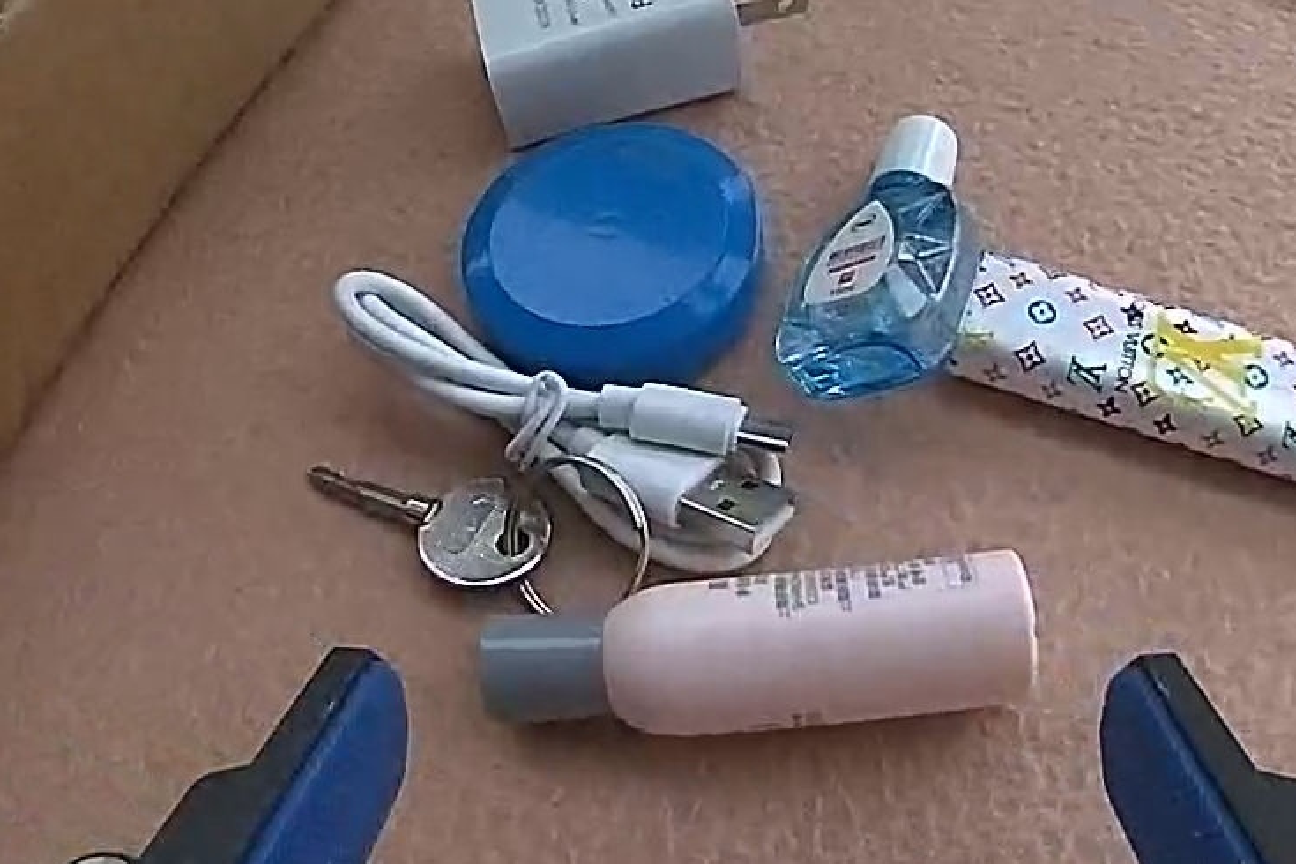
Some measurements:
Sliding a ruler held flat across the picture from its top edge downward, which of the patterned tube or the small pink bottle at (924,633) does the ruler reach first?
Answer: the patterned tube
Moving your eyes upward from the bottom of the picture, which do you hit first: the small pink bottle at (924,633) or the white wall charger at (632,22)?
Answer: the small pink bottle
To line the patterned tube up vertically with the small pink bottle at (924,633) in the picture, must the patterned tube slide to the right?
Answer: no
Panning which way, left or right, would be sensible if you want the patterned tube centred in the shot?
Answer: right
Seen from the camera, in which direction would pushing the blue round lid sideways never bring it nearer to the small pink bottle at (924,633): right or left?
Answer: left
